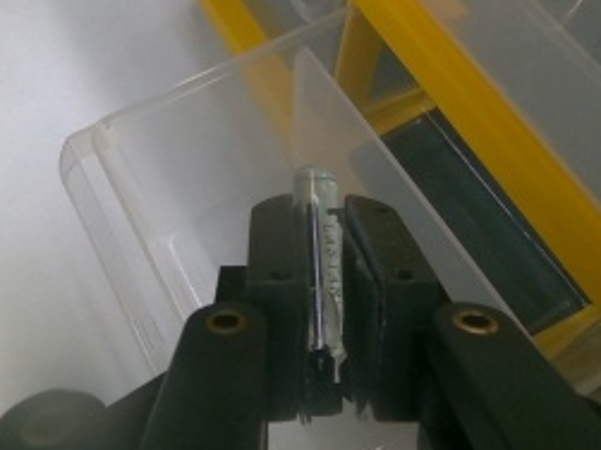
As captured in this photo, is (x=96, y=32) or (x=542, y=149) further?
(x=96, y=32)

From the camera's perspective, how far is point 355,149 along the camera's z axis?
157mm

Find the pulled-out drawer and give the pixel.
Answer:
[161, 197]

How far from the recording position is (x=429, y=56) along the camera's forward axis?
0.13m

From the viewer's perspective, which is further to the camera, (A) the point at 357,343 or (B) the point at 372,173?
(B) the point at 372,173

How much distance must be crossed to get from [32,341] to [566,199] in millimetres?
203

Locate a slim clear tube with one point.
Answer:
(319,264)

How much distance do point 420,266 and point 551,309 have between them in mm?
164

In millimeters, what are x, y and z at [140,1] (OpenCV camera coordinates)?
(-92, -128, 289)

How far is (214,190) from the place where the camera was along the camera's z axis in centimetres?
24.5

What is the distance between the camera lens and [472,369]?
62 millimetres

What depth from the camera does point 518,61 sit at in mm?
118

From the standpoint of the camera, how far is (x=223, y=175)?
0.812 ft

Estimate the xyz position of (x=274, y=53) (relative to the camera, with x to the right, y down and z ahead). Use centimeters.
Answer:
(-0.8, -5.1, 15.2)

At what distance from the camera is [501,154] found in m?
0.12

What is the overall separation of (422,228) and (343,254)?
0.04m

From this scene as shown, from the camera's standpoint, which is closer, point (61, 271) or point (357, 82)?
point (357, 82)

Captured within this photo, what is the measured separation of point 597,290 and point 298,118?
0.353 feet

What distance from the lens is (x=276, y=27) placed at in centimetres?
23.6
